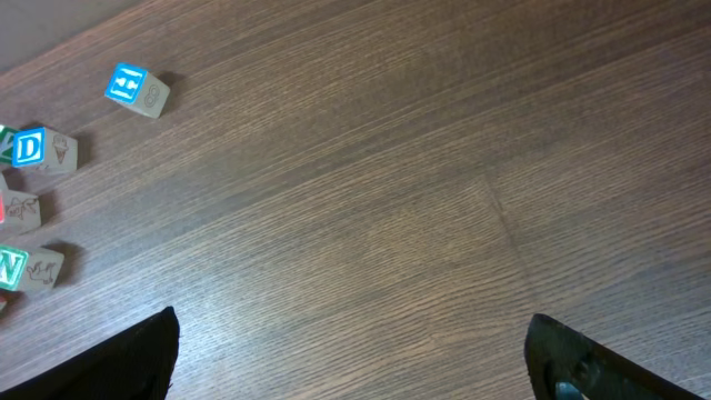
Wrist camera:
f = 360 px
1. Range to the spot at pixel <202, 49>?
Depth: 32.1 cm.
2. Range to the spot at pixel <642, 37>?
Depth: 26.4 cm.
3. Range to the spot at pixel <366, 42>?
Depth: 29.8 cm.
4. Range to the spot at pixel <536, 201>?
Depth: 25.2 cm.
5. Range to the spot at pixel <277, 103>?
Depth: 29.9 cm.
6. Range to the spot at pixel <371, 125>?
Depth: 28.3 cm.
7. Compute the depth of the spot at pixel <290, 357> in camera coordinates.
25.6 cm, roughly.
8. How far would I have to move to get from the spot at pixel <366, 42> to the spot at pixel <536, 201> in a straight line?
Just about 18.2 cm.
